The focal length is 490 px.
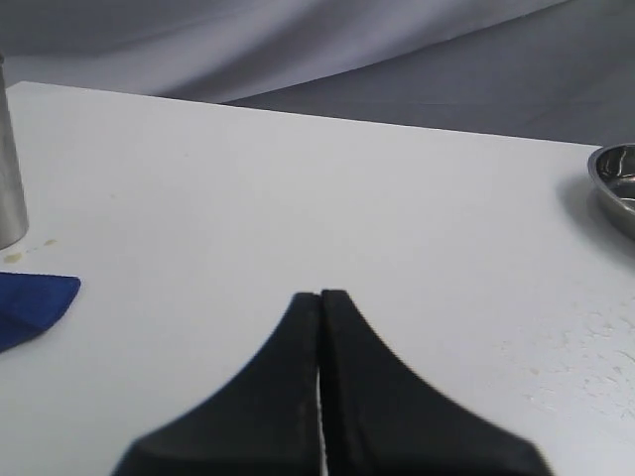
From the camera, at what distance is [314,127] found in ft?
2.14

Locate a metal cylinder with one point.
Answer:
(11,182)

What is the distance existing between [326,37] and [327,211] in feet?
2.20

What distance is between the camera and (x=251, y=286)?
38.7cm

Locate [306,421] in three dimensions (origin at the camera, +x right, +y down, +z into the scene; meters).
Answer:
(-0.001, 0.026, 0.063)

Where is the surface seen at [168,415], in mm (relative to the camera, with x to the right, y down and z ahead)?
(-87, 118, 291)

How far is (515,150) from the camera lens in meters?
0.63

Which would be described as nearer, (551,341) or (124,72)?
(551,341)

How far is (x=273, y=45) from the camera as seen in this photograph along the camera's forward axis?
1053mm

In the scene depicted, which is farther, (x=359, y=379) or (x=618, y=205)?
(x=618, y=205)

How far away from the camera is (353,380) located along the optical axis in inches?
2.99

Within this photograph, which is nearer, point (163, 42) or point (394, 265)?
point (394, 265)

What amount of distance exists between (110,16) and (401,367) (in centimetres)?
113.5

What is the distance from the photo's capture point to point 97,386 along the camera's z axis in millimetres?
305

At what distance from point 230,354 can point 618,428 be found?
24.8cm

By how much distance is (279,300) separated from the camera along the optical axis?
0.38 metres

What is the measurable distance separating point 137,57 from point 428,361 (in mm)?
991

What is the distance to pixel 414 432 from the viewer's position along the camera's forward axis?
0.193 ft

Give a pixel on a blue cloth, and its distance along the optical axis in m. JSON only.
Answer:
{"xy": [30, 302], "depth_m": 0.347}
